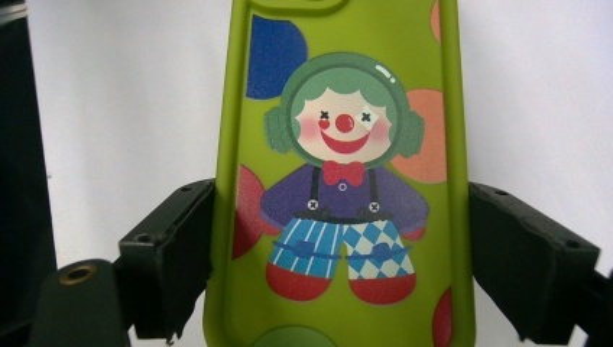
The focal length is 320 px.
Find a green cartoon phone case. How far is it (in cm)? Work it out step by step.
Position in the image: (341, 256)
Edges: (217, 173), (464, 173)
Apparent size = 464 - 217 = 247 px
True size ~ 6.4 cm
Distance = focal length * true size / apparent size = 320 * 6.4 / 247 = 8.3 cm
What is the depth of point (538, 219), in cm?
6.5
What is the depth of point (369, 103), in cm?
8.5
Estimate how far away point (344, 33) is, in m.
0.089
